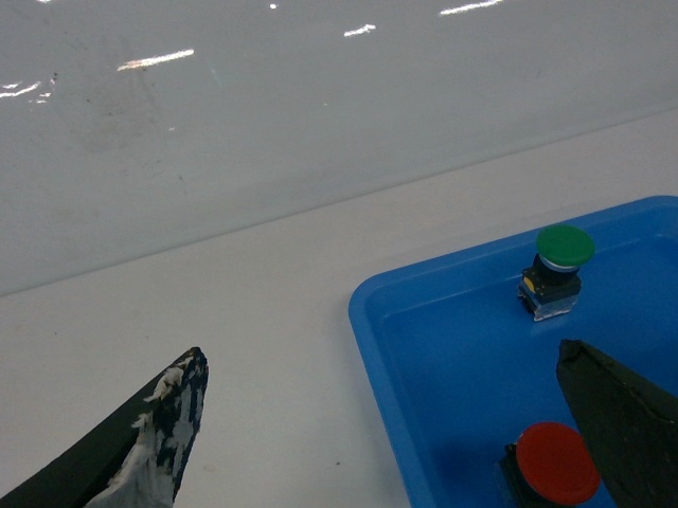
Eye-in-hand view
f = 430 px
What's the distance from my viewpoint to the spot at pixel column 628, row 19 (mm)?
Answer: About 494 mm from the camera.
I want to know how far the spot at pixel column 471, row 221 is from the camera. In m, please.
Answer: Its depth is about 0.447 m.
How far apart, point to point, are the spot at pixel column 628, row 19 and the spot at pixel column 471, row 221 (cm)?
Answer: 31.2 cm
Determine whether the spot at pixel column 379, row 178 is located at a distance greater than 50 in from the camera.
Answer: no
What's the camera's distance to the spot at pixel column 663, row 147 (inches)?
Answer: 19.6 in.
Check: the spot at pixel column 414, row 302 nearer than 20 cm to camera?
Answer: no
